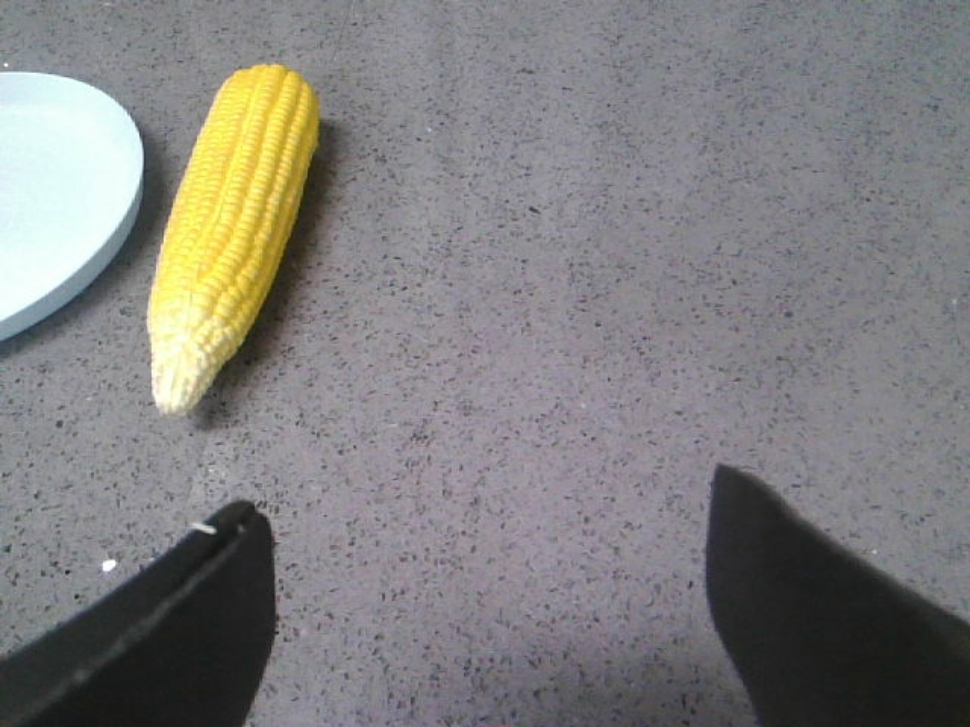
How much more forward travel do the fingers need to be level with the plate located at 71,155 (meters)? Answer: 0.298
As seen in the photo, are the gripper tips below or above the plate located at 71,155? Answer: below
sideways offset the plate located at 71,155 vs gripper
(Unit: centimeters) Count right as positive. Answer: -21.5
